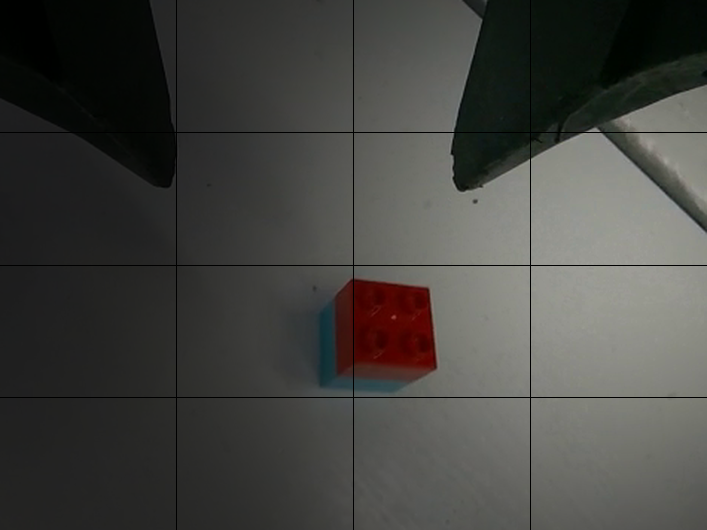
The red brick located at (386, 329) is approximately 3.5cm in width.
